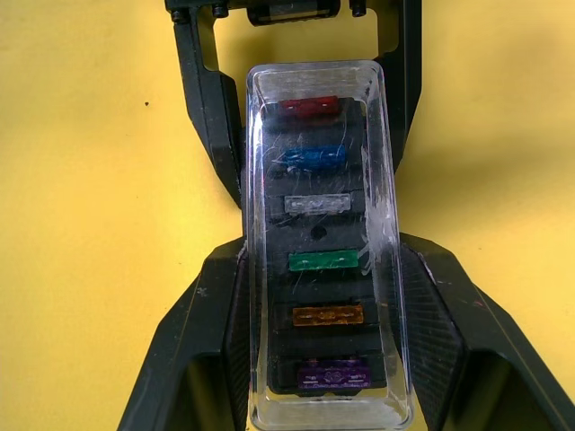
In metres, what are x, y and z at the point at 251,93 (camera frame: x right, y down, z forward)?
(-0.010, -0.033, 0.097)

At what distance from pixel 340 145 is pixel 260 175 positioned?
23 millimetres

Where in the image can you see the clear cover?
(260, 180)

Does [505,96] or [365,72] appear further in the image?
[505,96]

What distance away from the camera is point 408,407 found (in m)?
0.08

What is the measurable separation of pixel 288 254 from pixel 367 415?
0.04 meters

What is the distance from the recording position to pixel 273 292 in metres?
0.09

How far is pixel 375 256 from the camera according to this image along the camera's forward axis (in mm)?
91

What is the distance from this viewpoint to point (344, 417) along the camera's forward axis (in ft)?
0.27

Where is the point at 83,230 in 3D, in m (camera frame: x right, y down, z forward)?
(-0.080, 0.007, 0.134)

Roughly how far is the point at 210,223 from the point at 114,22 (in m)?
0.10

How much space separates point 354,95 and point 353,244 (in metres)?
0.04

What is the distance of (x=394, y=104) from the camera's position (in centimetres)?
11.4

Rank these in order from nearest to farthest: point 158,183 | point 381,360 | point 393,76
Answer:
1. point 381,360
2. point 393,76
3. point 158,183

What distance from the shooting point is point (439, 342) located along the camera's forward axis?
0.211 ft

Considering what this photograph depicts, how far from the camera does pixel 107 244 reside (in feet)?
0.44

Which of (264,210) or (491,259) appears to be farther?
(491,259)

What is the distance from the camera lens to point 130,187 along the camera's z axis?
0.14m
